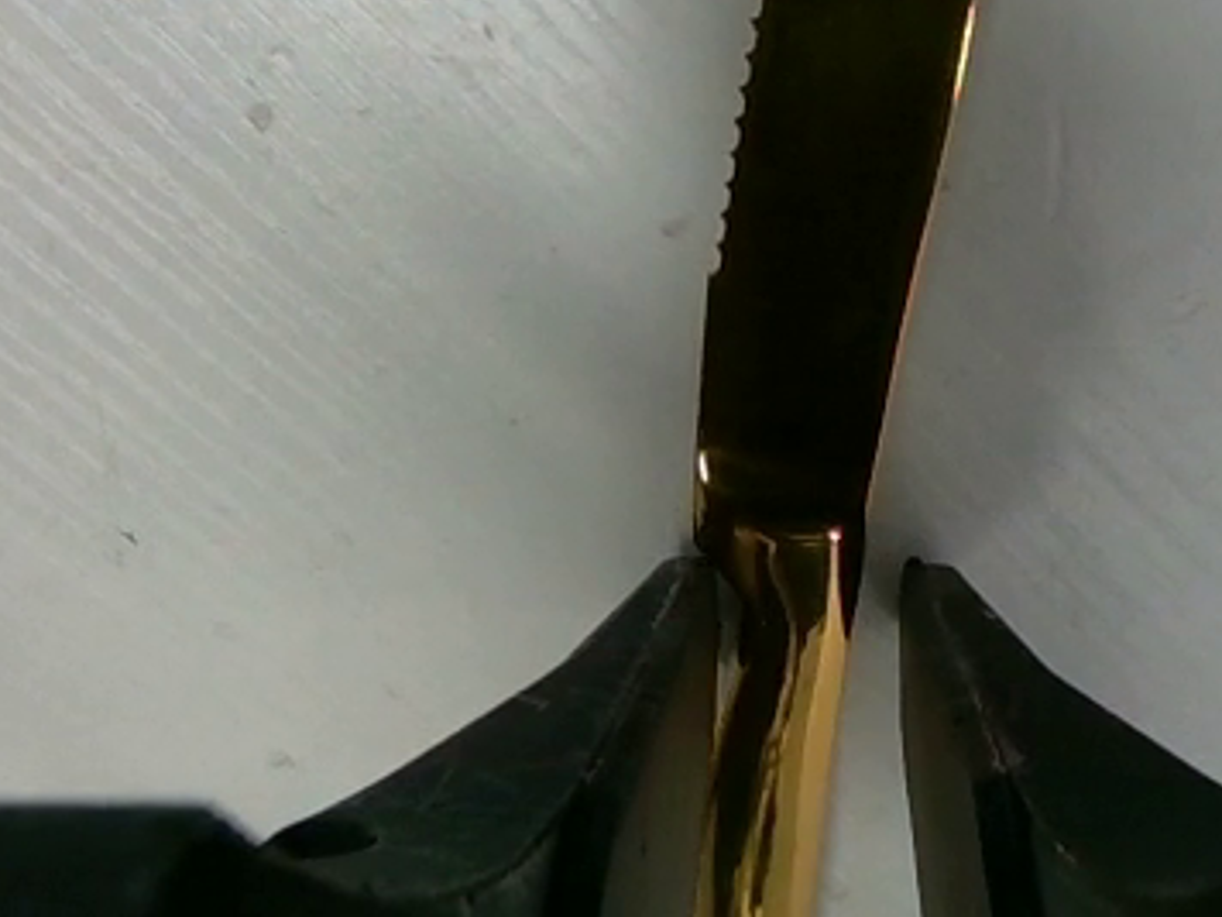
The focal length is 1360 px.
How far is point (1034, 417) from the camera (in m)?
0.135
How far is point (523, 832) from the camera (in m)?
0.073
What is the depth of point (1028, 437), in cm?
13.7
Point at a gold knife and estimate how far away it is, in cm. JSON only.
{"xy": [835, 94], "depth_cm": 11.7}
